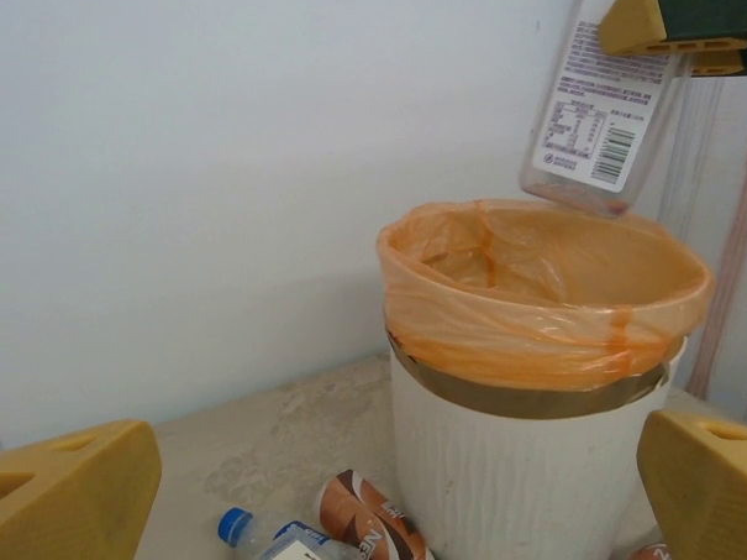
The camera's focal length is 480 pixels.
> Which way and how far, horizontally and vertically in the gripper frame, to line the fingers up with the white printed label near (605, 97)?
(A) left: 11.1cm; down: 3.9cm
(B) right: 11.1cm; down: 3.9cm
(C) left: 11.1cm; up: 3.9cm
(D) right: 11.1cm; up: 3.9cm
D
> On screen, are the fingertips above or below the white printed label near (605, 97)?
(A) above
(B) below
B
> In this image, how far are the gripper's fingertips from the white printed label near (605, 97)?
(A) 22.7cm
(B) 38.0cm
A
